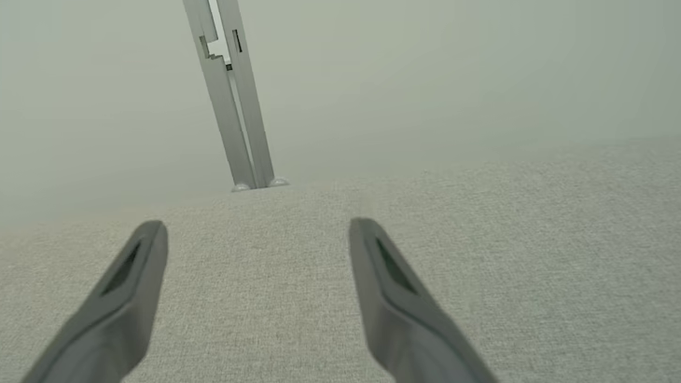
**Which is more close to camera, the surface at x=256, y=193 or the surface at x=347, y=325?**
Looks like the surface at x=347, y=325.

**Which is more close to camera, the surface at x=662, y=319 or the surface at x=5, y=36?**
Looks like the surface at x=662, y=319.

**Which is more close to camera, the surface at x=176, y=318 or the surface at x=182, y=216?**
Looks like the surface at x=176, y=318.

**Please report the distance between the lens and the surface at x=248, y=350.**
The depth is 0.285 meters.

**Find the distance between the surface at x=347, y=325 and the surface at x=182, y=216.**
Approximately 0.242 meters.

